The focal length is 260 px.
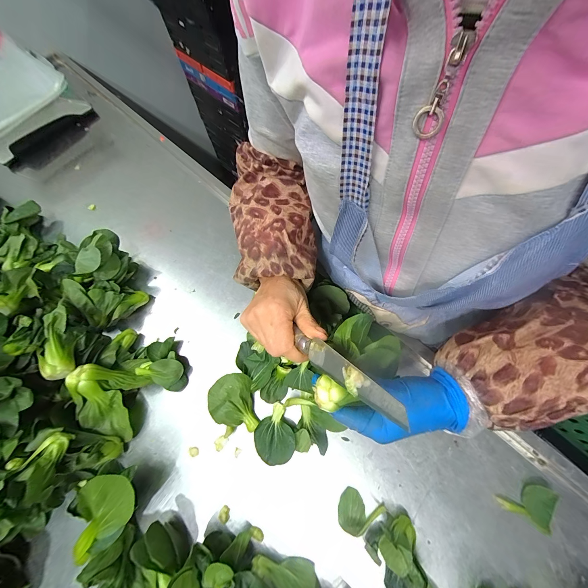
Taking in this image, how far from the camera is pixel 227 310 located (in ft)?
1.592

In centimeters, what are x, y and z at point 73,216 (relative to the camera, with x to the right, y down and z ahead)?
(-55.0, -19.2, 65.0)

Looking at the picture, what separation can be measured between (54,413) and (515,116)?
1.973ft

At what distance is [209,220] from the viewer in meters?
0.574

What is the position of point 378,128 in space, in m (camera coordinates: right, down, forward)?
(0.055, -0.107, 0.168)

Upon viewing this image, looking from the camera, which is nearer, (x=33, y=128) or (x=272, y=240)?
(x=272, y=240)

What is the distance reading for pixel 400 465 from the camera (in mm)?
369

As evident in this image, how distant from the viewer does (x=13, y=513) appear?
0.327m

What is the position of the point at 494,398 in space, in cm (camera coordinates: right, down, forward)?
(16.8, 8.7, 21.8)

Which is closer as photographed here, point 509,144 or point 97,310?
point 509,144

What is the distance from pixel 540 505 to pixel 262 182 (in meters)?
0.552

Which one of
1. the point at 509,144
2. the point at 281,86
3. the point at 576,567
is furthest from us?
the point at 576,567

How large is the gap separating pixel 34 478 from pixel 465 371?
50.6cm

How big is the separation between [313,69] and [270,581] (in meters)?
0.520

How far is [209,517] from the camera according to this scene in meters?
0.364

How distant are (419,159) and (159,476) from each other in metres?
0.508

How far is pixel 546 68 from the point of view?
0.119 meters

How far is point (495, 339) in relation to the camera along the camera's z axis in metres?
0.238

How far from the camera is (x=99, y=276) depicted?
48.8 centimetres

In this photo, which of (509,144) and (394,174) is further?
(394,174)

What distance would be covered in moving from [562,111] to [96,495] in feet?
1.754

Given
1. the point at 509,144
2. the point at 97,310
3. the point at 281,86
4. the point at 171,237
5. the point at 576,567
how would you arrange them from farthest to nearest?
the point at 171,237 > the point at 97,310 > the point at 576,567 > the point at 281,86 > the point at 509,144

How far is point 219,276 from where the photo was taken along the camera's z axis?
1.687ft
